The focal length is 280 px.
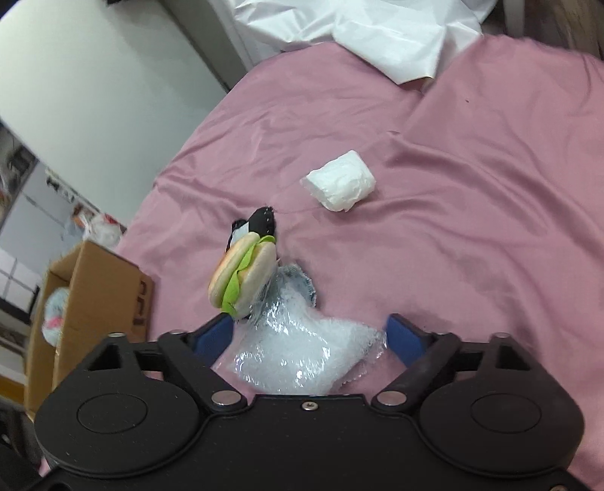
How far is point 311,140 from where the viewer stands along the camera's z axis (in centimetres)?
26.1

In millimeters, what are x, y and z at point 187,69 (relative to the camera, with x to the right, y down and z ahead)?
(-620, -909, 1122)

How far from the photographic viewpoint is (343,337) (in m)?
0.128

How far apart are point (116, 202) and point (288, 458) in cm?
139.1

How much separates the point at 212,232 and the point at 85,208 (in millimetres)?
1603

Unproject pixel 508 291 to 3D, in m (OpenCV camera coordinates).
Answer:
(0.103, 0.022, 0.118)

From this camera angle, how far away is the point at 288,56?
1.337 feet

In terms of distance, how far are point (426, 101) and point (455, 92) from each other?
35mm

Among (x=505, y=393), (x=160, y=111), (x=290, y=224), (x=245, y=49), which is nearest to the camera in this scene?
(x=505, y=393)

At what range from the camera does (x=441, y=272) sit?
145 mm

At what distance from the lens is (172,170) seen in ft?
1.226

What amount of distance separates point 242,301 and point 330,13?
509 millimetres

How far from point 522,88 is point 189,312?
1.224 ft

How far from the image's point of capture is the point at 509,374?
2.19 inches

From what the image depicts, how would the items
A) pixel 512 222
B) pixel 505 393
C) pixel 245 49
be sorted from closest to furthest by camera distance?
pixel 505 393 → pixel 512 222 → pixel 245 49

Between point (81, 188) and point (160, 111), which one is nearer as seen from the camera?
point (81, 188)

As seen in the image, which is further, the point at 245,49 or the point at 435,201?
the point at 245,49

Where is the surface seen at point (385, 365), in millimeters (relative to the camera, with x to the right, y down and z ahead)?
(39, 60, 132)

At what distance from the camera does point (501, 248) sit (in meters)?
0.132

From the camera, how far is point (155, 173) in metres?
1.195

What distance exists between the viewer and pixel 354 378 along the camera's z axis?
128mm

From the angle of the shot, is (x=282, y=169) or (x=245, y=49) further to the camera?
(x=245, y=49)

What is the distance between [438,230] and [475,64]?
21.6 centimetres
